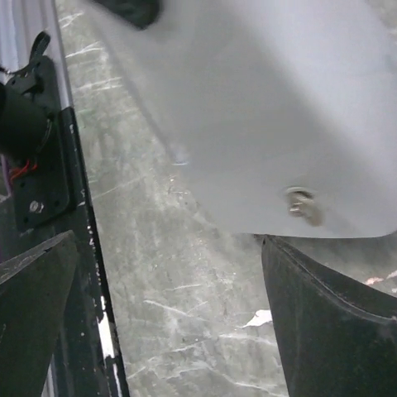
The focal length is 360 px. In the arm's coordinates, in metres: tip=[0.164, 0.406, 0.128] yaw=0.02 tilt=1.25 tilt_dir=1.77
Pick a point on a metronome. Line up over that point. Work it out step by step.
Metronome: pixel (287, 116)
Spot straight below the gripper: (252, 274)
Error right in the image: about 0.054 m
Error up in the image: about 0.042 m
Image right, in the arm's axes = (cos(yaw), sin(yaw)) = (cos(0.02), sin(0.02)) = (1.000, 0.020)
Image up, in the arm's axes = (-sin(yaw), cos(yaw)) = (-0.020, 1.000)
Move = error right * image right + error up * image up = 0.054 * (1.000, 0.020) + 0.042 * (-0.020, 1.000) = (0.053, 0.043) m
New position = tip + move = (0.164, 0.406) + (0.053, 0.043) = (0.217, 0.449) m
Length of the move = sqrt(0.053^2 + 0.043^2) = 0.068 m
Lined up already (within 0.02 m)? 0.068 >= 0.02, so no
